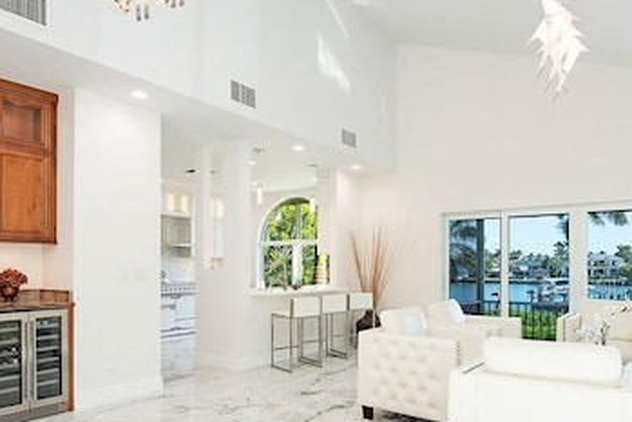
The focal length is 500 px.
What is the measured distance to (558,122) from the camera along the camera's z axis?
6.80 meters

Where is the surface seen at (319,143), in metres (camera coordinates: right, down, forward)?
(0.05, -0.81, 6.51)

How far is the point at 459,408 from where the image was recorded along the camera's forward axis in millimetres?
2436

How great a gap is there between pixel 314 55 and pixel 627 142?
13.1 ft

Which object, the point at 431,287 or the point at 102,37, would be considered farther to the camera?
the point at 431,287

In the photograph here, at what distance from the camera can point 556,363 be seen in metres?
2.36

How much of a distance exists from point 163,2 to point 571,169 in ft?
18.5

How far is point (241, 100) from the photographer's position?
5315mm

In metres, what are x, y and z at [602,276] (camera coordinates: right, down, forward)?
(3.67, 0.86, 6.42)

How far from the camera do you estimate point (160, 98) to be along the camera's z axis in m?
4.81

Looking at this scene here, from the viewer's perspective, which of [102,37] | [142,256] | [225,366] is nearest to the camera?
[102,37]

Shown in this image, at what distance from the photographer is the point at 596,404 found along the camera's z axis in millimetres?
2102

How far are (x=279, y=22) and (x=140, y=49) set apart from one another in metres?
2.12

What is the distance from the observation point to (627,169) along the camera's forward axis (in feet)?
20.6

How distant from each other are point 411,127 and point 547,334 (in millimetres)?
3648

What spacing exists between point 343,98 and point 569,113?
2.94m

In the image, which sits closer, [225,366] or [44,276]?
[44,276]

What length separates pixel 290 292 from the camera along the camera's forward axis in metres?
6.69

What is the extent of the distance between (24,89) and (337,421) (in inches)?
153

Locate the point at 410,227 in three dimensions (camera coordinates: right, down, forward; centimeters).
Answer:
(147, 29, 789)

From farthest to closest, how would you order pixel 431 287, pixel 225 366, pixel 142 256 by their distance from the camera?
pixel 431 287
pixel 225 366
pixel 142 256

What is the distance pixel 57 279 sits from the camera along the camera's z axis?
4.52 metres

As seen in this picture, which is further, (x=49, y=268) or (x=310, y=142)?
(x=310, y=142)
